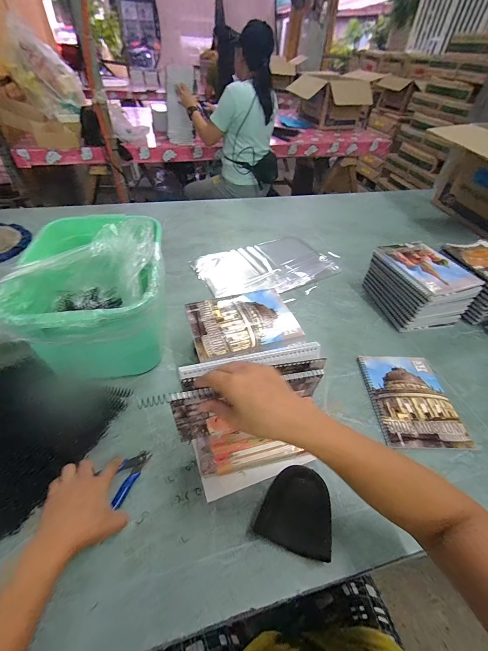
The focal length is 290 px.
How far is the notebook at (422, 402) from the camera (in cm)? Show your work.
Opposite edges: (358, 357), (473, 447)
Real size ≈ 28.0 cm
Apparent size = sqrt((473 - 358)^2 + (447 - 357)^2) = 146 px
Depth = focal length * real size / apparent size = 290 * 28.0 / 146 = 55.6 cm
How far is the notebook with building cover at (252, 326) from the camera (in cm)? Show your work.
Opposite edges: (192, 336), (294, 316)
Real size ≈ 20.1 cm
Apparent size = sqrt((294 - 192)^2 + (336 - 316)^2) = 104 px
Depth = focal length * real size / apparent size = 290 * 20.1 / 104 = 56.0 cm
